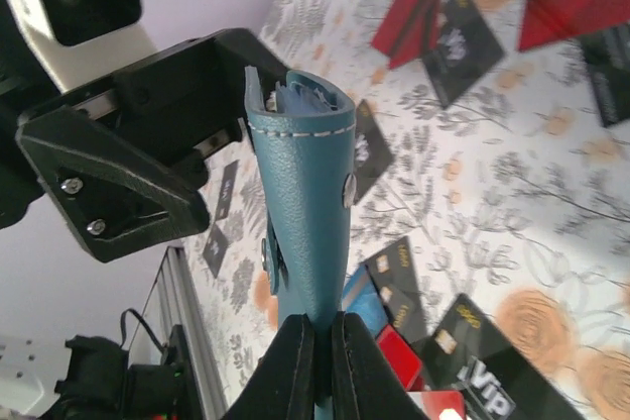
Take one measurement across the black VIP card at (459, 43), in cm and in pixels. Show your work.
Actual size ≈ 5.0 cm
Edge pixels: (427, 73), (484, 21)
Size in the image = √((484 - 427)² + (73 - 21)²) = 77 px
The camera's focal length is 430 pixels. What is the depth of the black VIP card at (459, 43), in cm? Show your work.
Depth = focal length · actual size / size in the image = 430 · 5.0 / 77 = 27.9 cm
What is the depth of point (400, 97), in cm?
33.9
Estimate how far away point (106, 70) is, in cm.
18.9
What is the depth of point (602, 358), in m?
0.18
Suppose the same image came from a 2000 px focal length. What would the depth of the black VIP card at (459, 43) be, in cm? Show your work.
Depth = focal length · actual size / size in the image = 2000 · 5.0 / 77 = 129.9 cm
